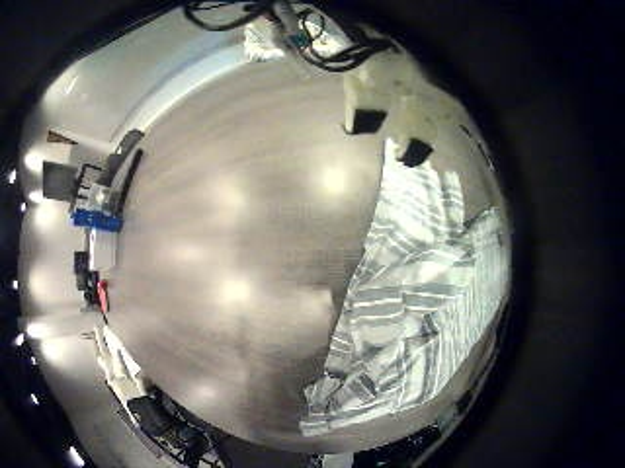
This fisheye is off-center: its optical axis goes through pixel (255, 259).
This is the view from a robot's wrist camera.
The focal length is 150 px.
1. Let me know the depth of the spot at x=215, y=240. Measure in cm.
24.6 centimeters.
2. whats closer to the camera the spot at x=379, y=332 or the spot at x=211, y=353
The spot at x=379, y=332.
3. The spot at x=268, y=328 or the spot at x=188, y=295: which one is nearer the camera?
The spot at x=268, y=328.
